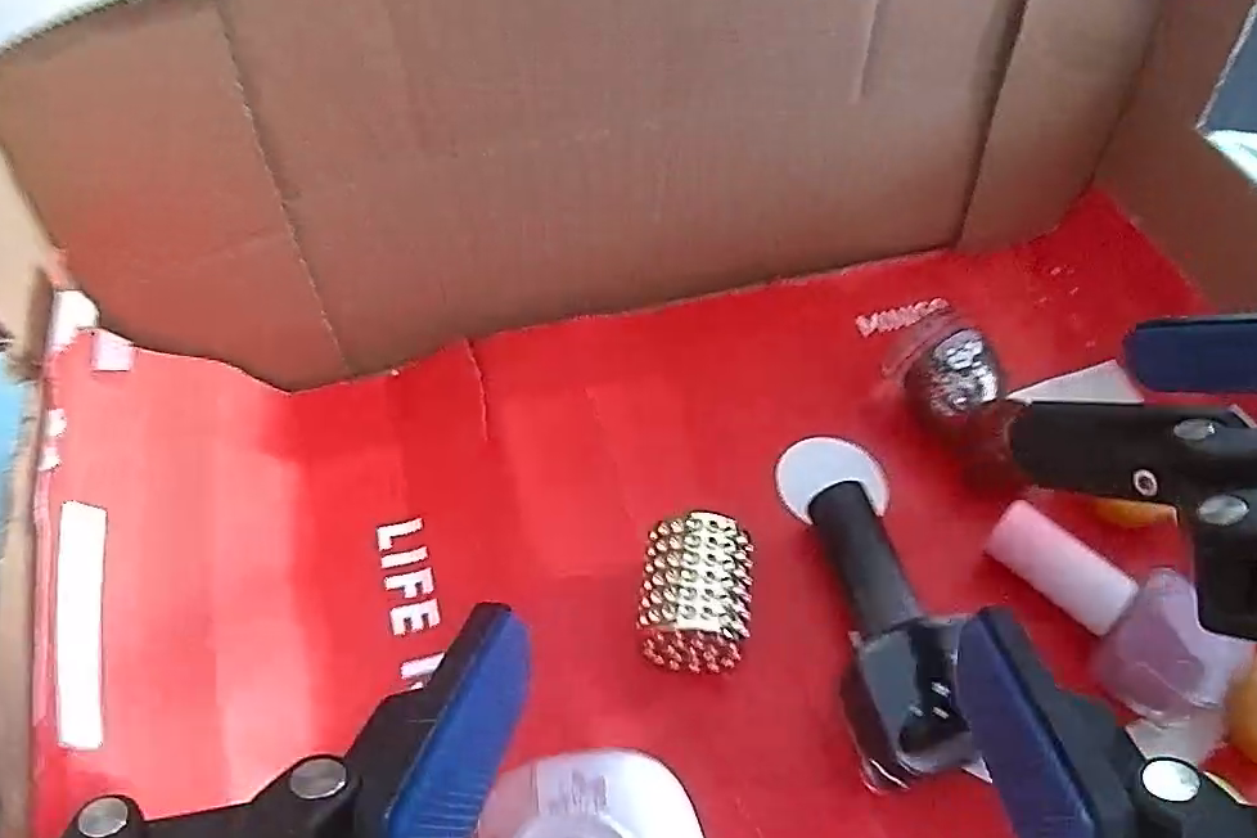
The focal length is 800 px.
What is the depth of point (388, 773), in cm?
7.2
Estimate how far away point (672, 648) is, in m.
0.181
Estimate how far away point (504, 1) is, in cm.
15.8
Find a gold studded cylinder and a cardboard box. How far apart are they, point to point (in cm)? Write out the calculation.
Gold studded cylinder: pixel (698, 555), depth ≈ 18.6 cm
Cardboard box: pixel (320, 161), depth ≈ 17.0 cm
Offset in the image plane ≈ 13.5 cm
Depth offset = 18.6 − 17.0 = 1.6 cm
Distance = √(offset in the image plane² + depth offset²) = √(13.5² + 1.6²) = 13.6 cm
